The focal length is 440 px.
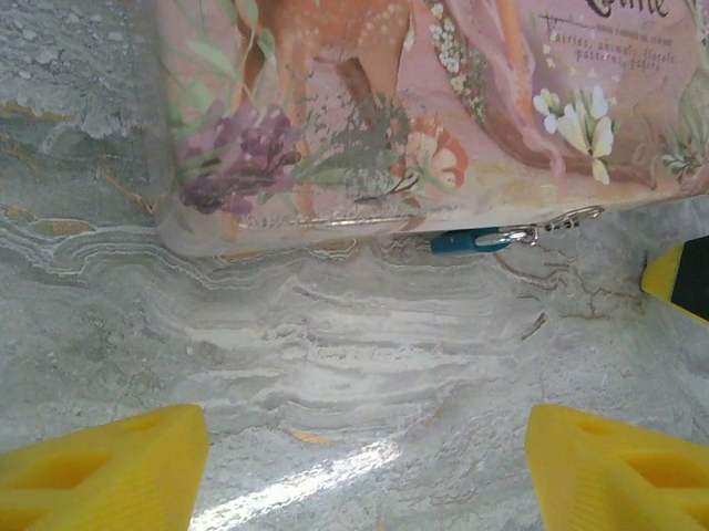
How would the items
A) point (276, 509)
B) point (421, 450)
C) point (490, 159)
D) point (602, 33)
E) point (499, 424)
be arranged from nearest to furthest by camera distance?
point (490, 159) → point (602, 33) → point (276, 509) → point (421, 450) → point (499, 424)

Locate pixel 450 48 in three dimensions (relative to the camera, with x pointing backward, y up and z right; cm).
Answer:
(-10.9, 5.5, 2.3)

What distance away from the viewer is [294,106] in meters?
0.086

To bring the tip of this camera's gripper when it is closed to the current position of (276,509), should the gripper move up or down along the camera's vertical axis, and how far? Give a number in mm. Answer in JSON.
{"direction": "down", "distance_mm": 58}

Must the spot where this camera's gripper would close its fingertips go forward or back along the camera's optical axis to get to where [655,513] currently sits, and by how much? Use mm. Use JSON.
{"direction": "back", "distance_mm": 38}

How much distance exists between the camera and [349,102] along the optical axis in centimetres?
9.3

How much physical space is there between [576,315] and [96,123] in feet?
0.839

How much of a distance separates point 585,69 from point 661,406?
259mm

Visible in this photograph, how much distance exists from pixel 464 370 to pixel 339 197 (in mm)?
150

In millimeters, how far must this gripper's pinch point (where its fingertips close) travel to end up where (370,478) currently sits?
107

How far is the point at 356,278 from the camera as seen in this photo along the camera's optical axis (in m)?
0.188

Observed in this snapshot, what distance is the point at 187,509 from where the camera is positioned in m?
0.086

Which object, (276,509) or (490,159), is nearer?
(490,159)

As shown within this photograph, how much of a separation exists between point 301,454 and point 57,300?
0.337 feet

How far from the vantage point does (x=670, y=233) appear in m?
0.313

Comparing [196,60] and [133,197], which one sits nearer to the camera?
[196,60]

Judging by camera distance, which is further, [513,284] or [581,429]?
[513,284]

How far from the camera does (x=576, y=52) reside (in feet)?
0.442

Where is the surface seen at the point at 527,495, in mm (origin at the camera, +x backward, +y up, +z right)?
(-227, -121, 88)

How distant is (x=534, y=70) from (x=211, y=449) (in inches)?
6.44

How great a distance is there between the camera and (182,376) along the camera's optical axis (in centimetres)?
15.2

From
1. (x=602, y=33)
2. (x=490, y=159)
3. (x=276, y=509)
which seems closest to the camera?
(x=490, y=159)

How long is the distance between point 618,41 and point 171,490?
0.183 meters

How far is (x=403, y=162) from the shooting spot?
9.8 centimetres

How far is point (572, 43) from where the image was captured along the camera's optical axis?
134 mm

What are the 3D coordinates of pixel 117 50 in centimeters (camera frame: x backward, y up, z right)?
(-14.9, 7.5, -8.4)

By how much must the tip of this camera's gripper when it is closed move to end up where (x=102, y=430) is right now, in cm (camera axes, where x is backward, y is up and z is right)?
(1.6, 0.6, -4.7)
